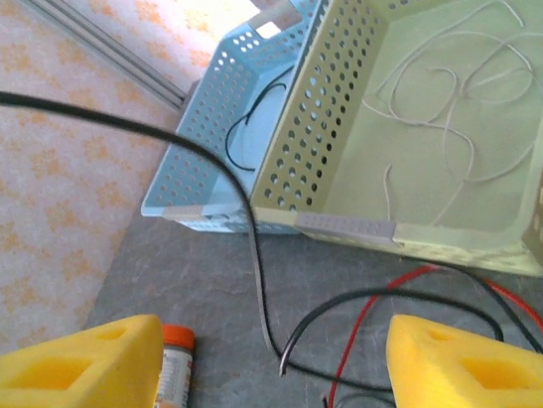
1. How far into the scene is the green basket near (330,121), counting from the camera in cm?
Around 38.0 cm.
2. camera to the small orange-capped bottle distance pls
Report lengths in cm.
Around 37.3 cm.
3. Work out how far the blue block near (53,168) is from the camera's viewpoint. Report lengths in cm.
No blue block visible.
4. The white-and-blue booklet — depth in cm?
Not in view.
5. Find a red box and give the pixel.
Red box not found.
